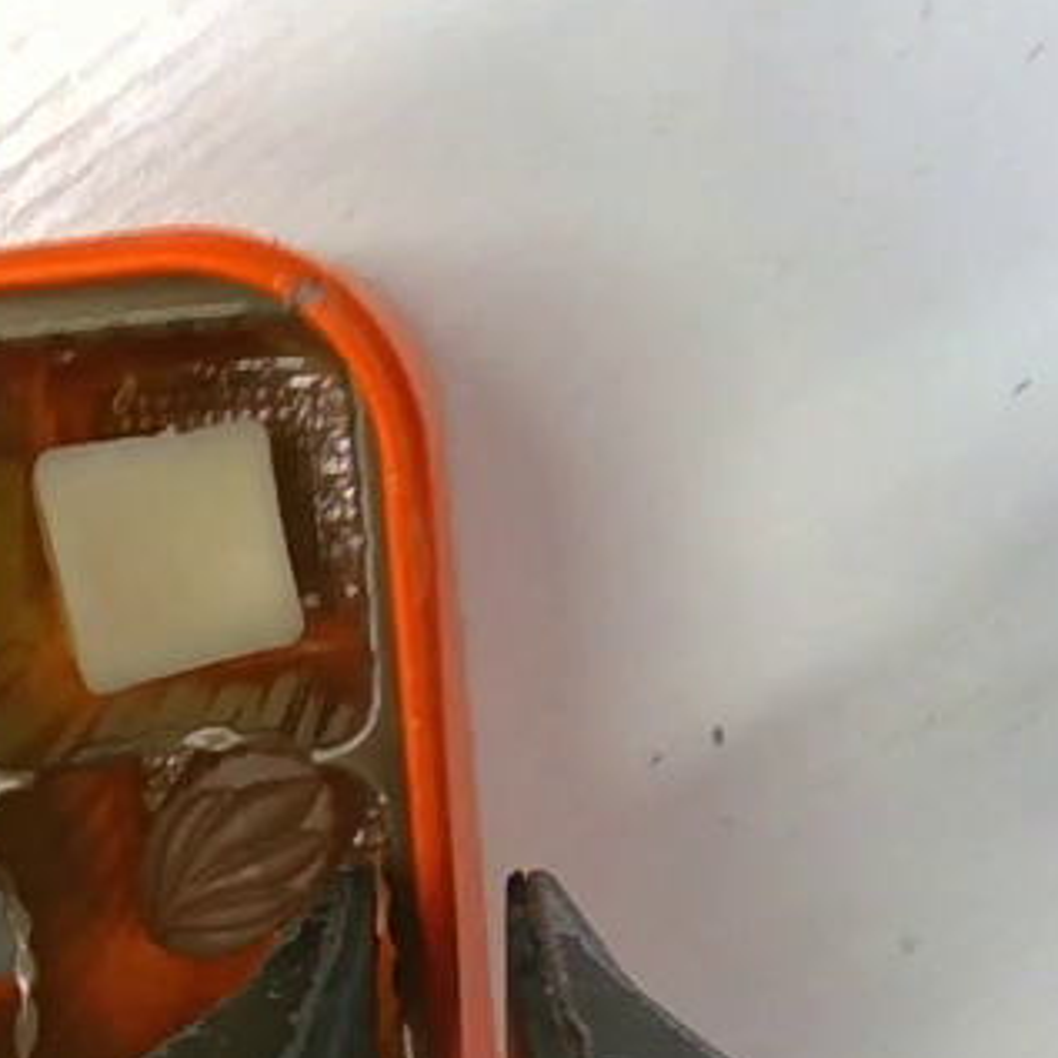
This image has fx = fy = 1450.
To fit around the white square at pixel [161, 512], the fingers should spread 2.5 centimetres.
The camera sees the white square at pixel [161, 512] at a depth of 16.0 centimetres.
